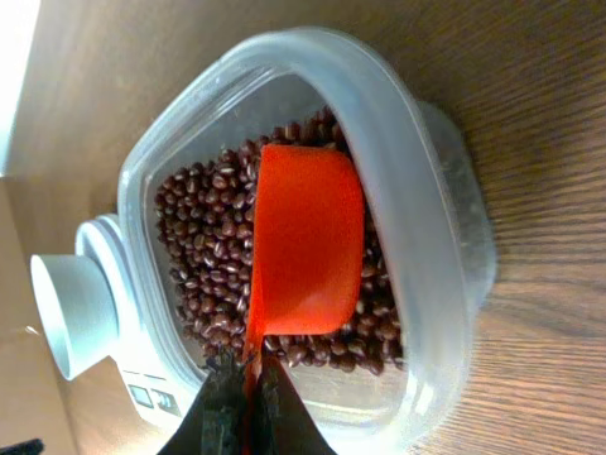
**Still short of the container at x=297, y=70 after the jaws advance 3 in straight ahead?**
No.

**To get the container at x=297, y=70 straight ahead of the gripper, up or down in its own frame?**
Up.

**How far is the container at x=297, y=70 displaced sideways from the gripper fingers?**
0.4 in right.

